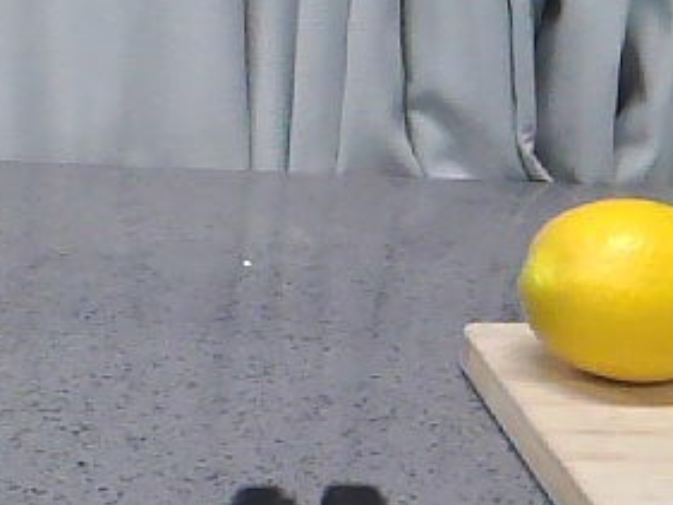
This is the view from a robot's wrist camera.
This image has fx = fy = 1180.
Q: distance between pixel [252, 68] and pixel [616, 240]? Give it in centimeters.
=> 42.7
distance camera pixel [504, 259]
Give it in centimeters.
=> 62.8
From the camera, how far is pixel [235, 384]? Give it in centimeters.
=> 44.4
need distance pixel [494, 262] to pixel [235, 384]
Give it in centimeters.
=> 21.9
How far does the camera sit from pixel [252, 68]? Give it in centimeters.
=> 77.4
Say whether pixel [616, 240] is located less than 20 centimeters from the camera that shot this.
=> No.
